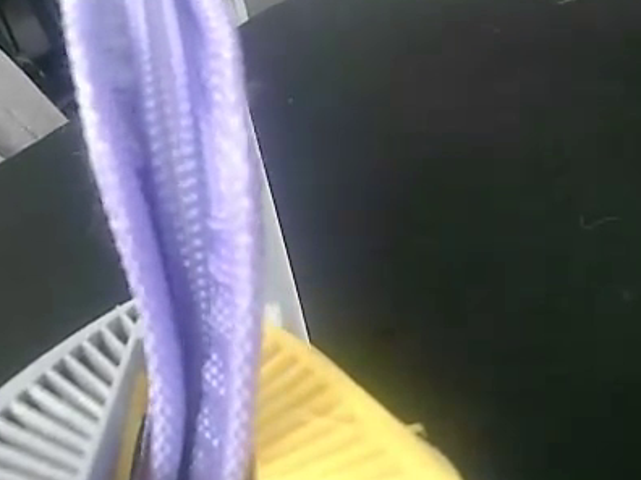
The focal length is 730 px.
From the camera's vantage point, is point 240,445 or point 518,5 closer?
point 240,445

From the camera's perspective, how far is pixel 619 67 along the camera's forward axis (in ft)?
1.162

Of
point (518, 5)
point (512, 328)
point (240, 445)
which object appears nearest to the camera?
point (240, 445)

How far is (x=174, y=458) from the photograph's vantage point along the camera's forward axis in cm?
9.9

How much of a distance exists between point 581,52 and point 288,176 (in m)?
0.154

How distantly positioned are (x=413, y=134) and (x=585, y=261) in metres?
0.100

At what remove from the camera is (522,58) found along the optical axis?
0.370 metres

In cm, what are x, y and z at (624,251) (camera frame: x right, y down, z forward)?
(11.4, 0.4, 29.4)

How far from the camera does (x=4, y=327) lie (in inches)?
13.29

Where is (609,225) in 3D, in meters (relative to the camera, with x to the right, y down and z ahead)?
(0.112, -0.006, 0.302)

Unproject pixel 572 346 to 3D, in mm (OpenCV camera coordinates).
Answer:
(88, 37, 275)

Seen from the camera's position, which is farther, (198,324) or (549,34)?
(549,34)

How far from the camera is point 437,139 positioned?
349 mm

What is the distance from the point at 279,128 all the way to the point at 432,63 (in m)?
0.086

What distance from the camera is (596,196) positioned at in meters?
0.311

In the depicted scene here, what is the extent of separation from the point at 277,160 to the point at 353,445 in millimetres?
282

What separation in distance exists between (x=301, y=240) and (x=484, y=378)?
0.329 feet

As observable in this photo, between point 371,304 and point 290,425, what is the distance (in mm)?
208

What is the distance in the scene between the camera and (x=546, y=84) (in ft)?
1.169

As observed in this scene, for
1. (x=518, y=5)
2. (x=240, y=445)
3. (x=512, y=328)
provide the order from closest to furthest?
(x=240, y=445) → (x=512, y=328) → (x=518, y=5)

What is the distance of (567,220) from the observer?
1.007 feet

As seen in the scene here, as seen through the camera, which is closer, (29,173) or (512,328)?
(512,328)

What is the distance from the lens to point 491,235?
31.0 centimetres
